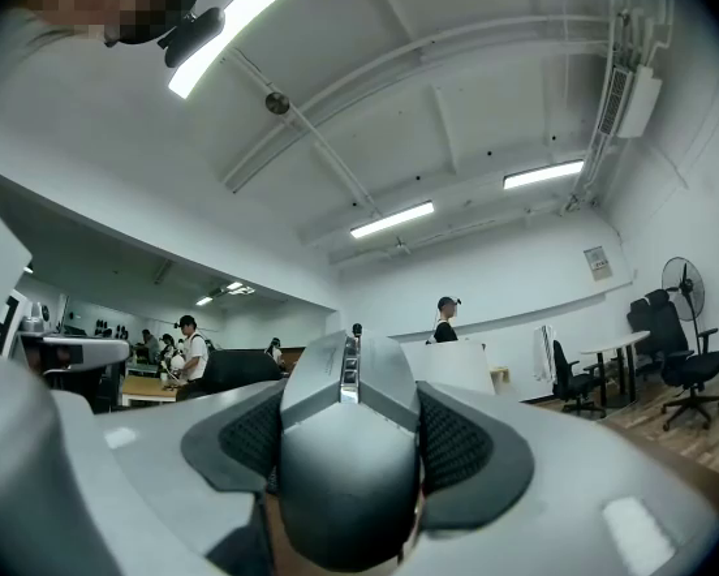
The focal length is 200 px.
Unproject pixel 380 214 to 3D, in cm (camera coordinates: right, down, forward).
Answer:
(31.3, -105.5, 271.1)

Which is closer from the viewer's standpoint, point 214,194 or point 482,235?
point 214,194

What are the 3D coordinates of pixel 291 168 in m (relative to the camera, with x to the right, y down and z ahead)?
(-0.939, -1.660, 2.386)

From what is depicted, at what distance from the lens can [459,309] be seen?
3.331 meters

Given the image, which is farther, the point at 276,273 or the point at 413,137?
the point at 276,273

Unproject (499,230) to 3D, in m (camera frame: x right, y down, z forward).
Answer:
(2.667, -1.087, 3.232)

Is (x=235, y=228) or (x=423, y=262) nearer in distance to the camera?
(x=235, y=228)

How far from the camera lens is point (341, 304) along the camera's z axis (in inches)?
177.52

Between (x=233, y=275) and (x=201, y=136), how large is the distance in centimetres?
188.7

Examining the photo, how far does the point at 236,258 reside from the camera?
2365 millimetres

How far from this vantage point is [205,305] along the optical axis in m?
5.298

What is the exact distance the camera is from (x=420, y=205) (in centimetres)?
240.8

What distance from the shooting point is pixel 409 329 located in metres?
3.684

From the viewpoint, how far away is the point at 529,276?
282.3 centimetres

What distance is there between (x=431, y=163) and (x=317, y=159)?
1.602 m

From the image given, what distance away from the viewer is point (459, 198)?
2.936 m

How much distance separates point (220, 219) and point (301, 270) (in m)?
1.647

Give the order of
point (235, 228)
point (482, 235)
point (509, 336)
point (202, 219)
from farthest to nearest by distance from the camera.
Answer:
1. point (482, 235)
2. point (509, 336)
3. point (235, 228)
4. point (202, 219)

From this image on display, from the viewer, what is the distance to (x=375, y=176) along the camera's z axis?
264.6cm

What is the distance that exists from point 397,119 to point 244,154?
1998 millimetres

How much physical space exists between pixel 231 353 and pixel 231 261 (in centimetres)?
201.8

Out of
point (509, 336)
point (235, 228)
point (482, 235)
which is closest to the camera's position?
point (235, 228)

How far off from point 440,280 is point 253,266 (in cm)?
324.3
